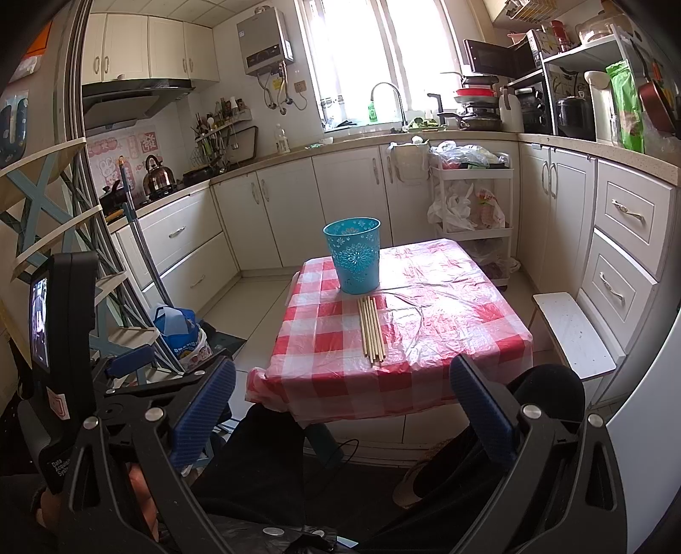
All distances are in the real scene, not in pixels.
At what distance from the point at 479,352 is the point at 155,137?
2.411 m

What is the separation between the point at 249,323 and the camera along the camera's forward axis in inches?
54.30

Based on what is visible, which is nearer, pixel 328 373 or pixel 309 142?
pixel 328 373

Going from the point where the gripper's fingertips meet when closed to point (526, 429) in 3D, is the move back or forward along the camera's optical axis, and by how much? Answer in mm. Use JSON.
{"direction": "back", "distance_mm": 70}

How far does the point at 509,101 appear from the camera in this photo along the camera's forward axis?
3.046 ft

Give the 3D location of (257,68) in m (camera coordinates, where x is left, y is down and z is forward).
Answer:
(0.623, -1.580, 1.346)

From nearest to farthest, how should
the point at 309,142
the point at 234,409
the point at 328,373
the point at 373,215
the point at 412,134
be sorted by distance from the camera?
1. the point at 328,373
2. the point at 234,409
3. the point at 412,134
4. the point at 373,215
5. the point at 309,142

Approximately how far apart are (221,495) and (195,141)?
93.88 inches

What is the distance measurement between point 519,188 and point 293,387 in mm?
1398

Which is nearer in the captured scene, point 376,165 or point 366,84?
point 376,165

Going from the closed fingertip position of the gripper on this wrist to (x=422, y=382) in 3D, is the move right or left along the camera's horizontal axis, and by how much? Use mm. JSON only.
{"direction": "right", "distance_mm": 135}

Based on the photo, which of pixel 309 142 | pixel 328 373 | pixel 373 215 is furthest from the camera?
pixel 309 142

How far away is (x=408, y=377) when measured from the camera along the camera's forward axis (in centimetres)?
40.9

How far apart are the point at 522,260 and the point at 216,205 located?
6.387 ft

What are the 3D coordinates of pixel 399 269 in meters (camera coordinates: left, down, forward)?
(-0.158, -0.044, 0.715)

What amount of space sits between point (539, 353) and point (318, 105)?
6.634 feet

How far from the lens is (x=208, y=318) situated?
1500 millimetres

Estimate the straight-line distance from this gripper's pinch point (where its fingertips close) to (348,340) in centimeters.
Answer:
38.1

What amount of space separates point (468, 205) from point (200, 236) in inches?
61.22

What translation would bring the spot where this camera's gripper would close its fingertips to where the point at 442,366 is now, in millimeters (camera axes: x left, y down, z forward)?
(-167, 99, 273)

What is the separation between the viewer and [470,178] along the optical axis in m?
0.944

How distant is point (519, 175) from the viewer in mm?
1052

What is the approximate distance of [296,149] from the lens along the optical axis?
1.754m

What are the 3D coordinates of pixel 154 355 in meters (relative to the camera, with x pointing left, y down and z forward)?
(0.191, 0.071, 0.208)

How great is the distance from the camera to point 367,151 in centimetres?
122.9

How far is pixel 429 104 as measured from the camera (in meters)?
1.449
